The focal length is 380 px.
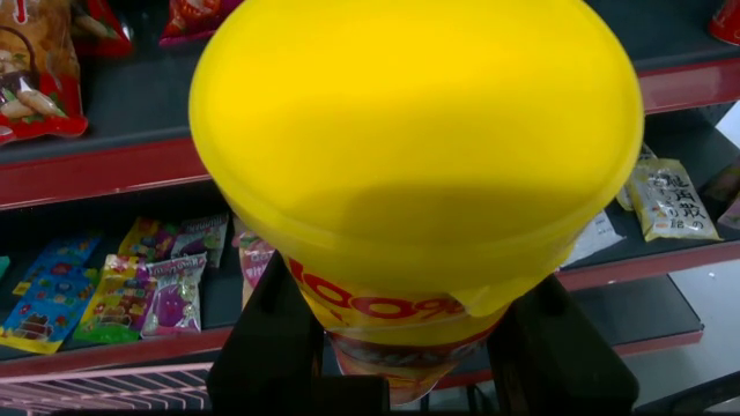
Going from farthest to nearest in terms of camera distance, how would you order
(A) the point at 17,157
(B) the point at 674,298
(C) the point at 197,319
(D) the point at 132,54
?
(B) the point at 674,298
(C) the point at 197,319
(D) the point at 132,54
(A) the point at 17,157

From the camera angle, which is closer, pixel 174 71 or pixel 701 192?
pixel 174 71

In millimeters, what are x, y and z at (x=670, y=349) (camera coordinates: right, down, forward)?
(764, 346, 951)

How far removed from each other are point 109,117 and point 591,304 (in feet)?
3.570

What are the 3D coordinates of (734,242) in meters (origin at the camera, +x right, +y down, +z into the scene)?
(0.661, 0.050, 0.677)

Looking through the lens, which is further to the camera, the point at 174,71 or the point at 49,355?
the point at 49,355

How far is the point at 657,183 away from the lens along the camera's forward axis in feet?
2.396

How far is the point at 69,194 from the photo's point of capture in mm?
323

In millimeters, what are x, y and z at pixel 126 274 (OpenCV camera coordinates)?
(-455, 112, 692)

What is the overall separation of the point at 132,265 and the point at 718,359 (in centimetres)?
141.0

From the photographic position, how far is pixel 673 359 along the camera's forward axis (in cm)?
96.3

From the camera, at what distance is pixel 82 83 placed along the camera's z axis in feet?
1.258

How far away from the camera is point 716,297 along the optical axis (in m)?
1.017

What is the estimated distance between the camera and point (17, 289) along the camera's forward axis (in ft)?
2.318

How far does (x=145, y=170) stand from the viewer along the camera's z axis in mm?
314

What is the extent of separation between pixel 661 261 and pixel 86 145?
0.877 metres

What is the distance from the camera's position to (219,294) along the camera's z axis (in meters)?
0.672

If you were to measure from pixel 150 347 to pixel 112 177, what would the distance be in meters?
0.442

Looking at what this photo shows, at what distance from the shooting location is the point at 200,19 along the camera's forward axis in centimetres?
40.5

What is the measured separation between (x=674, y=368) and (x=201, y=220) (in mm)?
1213

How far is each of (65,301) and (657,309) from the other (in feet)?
4.384

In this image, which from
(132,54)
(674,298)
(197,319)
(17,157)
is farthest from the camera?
(674,298)

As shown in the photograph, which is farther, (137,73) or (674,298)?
(674,298)
